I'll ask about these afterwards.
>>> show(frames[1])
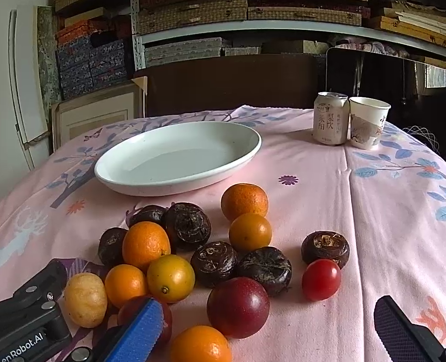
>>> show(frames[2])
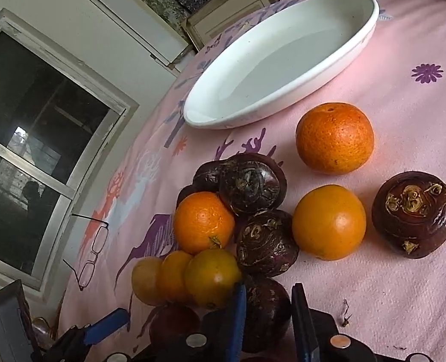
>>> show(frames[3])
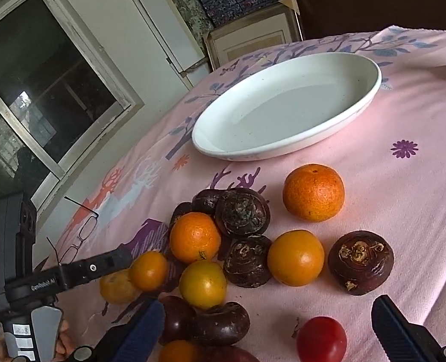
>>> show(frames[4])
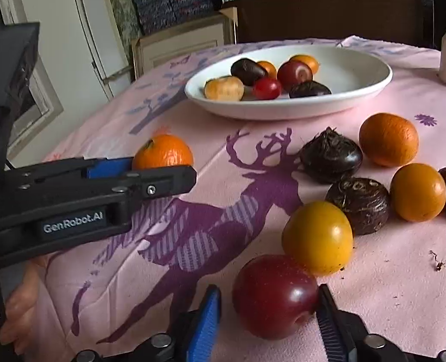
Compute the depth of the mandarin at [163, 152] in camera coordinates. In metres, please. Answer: It's roughly 0.170 m from the lens.
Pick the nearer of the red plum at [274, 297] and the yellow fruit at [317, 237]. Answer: Looks like the red plum.
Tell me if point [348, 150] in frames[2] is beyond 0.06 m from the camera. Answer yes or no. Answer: Yes
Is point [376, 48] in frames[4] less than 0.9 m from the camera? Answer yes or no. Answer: Yes
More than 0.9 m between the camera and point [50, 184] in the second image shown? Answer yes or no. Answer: Yes
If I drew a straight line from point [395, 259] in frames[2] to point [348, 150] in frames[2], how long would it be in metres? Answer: Best guess: 0.060 m.
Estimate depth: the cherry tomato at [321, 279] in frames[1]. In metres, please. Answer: The camera is 0.165 m from the cherry tomato at [321, 279] in frames[1].
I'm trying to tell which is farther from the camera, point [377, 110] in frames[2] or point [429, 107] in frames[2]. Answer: Point [377, 110] in frames[2] is the farther one.
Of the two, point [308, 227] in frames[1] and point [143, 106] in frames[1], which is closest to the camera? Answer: Point [308, 227] in frames[1], by the look of it.
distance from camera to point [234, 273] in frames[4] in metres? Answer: 0.144 m, roughly.
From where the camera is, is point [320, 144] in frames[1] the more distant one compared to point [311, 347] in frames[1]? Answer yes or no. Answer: Yes
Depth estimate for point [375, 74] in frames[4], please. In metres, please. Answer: Maybe 0.271 m.
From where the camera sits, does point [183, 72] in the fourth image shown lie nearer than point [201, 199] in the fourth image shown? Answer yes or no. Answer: No
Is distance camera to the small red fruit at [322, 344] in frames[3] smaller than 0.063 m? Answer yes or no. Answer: No
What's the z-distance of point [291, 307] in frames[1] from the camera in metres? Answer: Somewhere near 0.170 m.
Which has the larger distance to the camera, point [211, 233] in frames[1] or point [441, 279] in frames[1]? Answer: point [211, 233] in frames[1]
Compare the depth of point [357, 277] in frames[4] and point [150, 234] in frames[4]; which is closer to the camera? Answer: Point [357, 277] in frames[4] is in front.
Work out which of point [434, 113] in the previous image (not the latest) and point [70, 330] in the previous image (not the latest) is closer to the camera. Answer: Pretty sure it's point [434, 113] in the previous image (not the latest).
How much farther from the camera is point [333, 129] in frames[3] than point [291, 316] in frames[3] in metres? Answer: by 0.076 m
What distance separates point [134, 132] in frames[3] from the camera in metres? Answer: Point [134, 132] in frames[3] sits about 1.417 m away.
